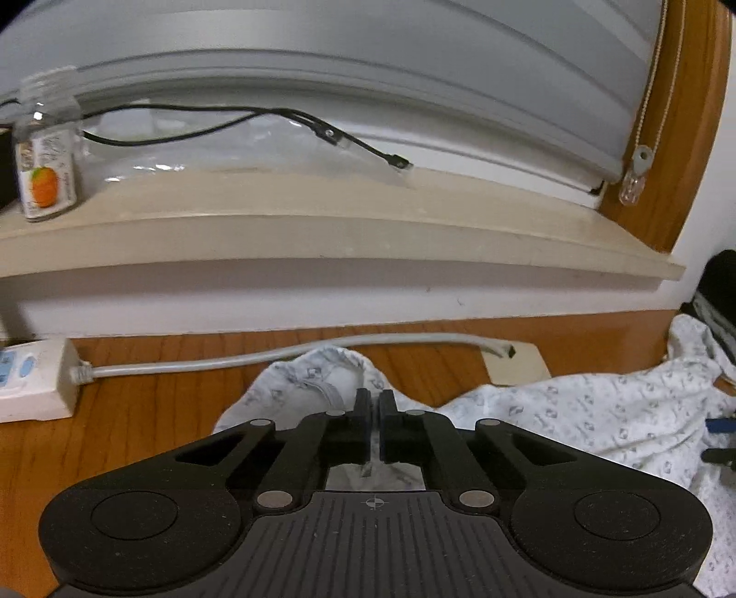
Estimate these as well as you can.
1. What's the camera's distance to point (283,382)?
Approximately 19.4 cm.
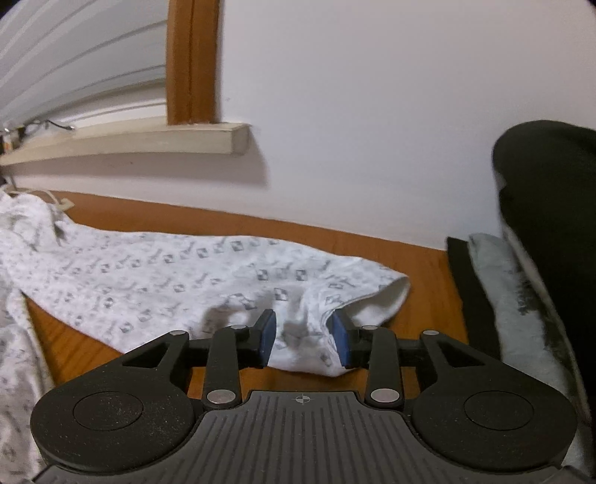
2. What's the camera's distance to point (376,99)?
Approximately 23.3 cm.
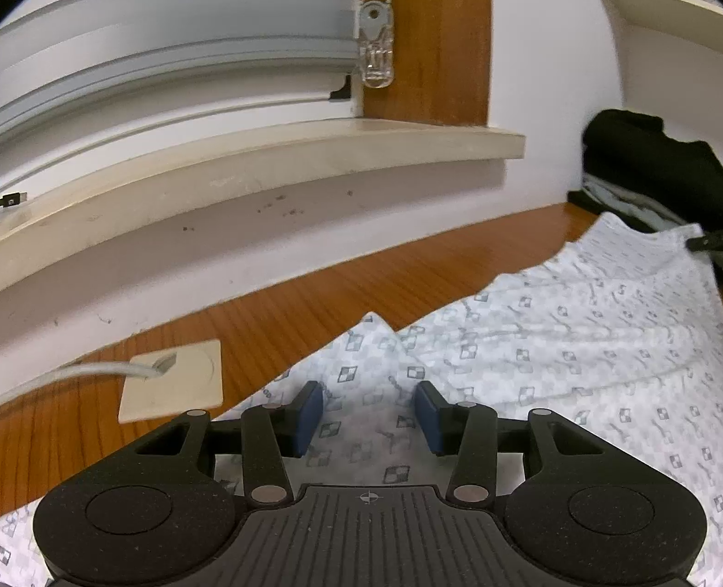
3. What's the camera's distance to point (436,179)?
Approximately 32.0 cm.
